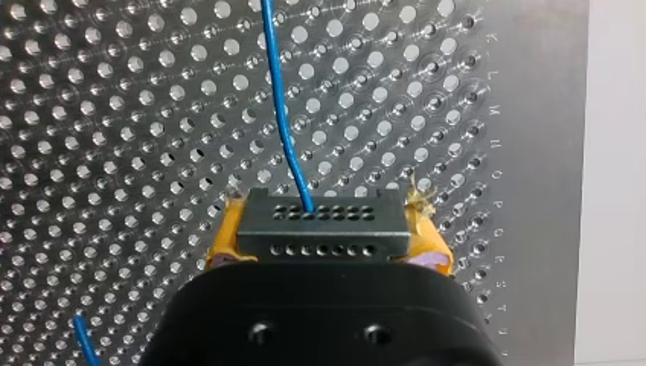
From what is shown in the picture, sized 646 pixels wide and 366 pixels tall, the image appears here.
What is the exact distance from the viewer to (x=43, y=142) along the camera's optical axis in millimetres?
301

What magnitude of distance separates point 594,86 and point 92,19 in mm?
290

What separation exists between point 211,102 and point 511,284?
230 mm

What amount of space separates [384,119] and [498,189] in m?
0.084

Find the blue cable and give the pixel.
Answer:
(282, 115)

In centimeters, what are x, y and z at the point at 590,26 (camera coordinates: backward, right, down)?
(-24.6, 14.5, -8.7)

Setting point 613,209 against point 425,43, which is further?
point 613,209

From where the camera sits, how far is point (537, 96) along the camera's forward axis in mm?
258

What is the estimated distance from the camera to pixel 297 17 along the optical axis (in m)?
0.253

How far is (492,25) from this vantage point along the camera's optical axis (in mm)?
246

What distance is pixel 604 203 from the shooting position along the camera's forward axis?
288mm

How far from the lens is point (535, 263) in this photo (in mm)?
301

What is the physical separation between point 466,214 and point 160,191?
201 mm

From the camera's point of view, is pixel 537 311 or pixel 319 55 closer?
pixel 319 55

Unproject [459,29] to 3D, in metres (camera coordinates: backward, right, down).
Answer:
(-0.248, 0.074, -0.086)

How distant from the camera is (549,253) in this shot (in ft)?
0.975

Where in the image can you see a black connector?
(320, 237)

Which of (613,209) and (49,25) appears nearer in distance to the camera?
(49,25)

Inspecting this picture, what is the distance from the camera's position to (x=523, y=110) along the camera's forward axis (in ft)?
0.860
